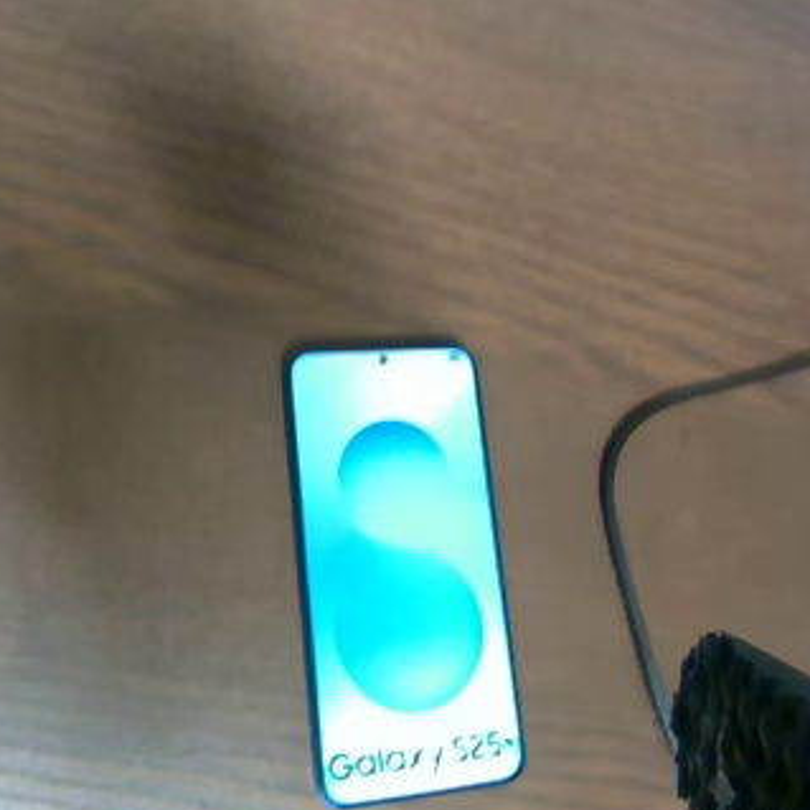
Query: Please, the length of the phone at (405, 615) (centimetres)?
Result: Roughly 15.5 cm at its longest.
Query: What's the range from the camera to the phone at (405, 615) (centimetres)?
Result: It's 28.7 cm away.
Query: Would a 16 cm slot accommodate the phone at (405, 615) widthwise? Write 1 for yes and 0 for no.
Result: 1
